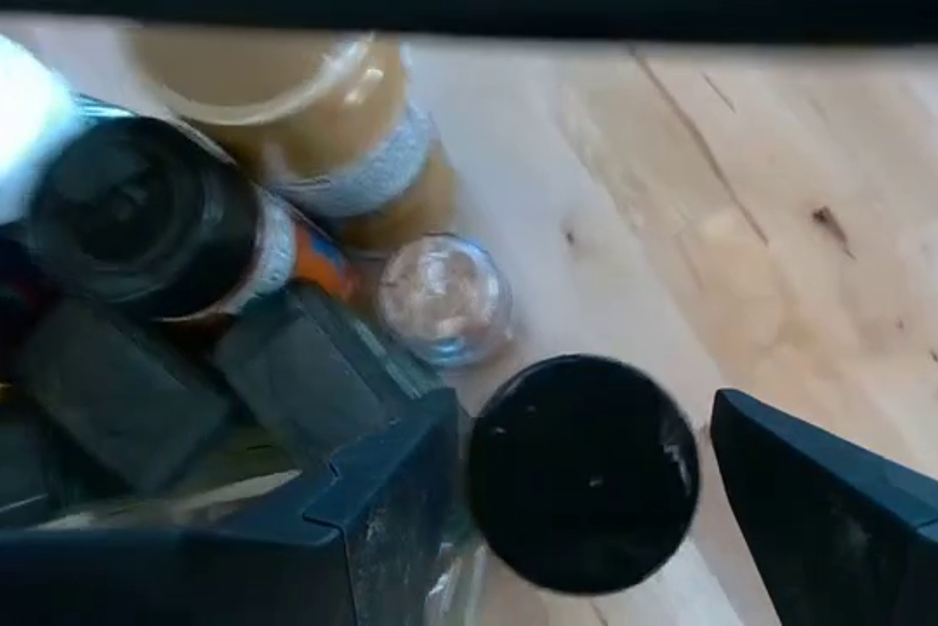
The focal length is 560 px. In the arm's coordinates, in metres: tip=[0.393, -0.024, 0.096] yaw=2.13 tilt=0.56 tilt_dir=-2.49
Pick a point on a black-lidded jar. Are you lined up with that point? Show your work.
Black-lidded jar: pixel (581, 470)
Going straight down, the gripper lands at: (588, 411)
Error right in the picture ≈ -0.002 m
Error up in the picture ≈ -0.011 m
Picture right, in the arm's axes = (cos(yaw), sin(yaw)) = (cos(2.13), sin(2.13)) = (-0.531, 0.848)
Picture up, in the arm's axes = (-sin(yaw), cos(yaw)) = (-0.848, -0.531)
Move = error right * picture right + error up * picture up = -0.002 * (-0.531, 0.848) + (-0.011) * (-0.848, -0.531) = (0.010, 0.004) m
Goal = tip + move = (0.393, -0.024) + (0.010, 0.004) = (0.403, -0.020) m
Length of the move = sqrt(0.010^2 + 0.004^2) = 0.011 m
Lined up (within 0.02 m)? 0.011 < 0.02, so yes
